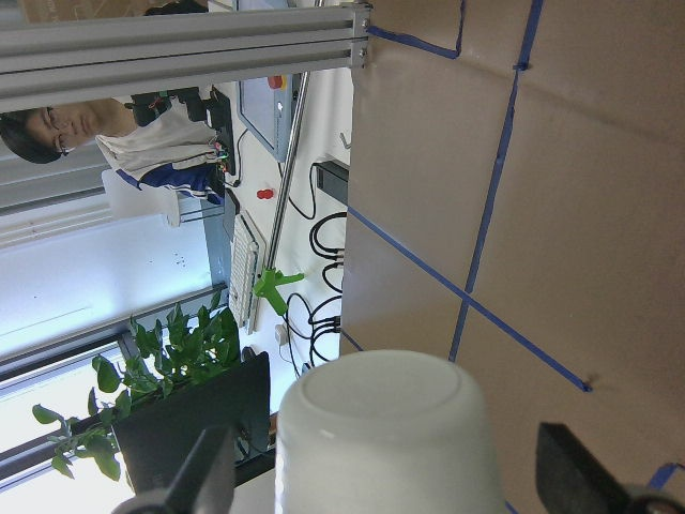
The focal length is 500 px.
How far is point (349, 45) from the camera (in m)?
0.551
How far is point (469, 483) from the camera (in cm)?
12.1
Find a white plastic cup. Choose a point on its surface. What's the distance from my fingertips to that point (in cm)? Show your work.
Where the fingertips would meet: pixel (381, 440), depth ≈ 16.0 cm
White plastic cup: pixel (383, 431), depth ≈ 11.8 cm
Forward = object depth - fingertip depth = 11.8 - 16.0 = -4.2 cm
Right of the fingertips ≈ -0.2 cm
Down from the fingertips ≈ -1.8 cm
Straight-line distance = sqrt(forward^2 + right^2 + down^2) = sqrt((-4.2)^2 + (-0.2)^2 + (-1.8)^2) = 4.6 cm
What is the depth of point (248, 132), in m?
1.108
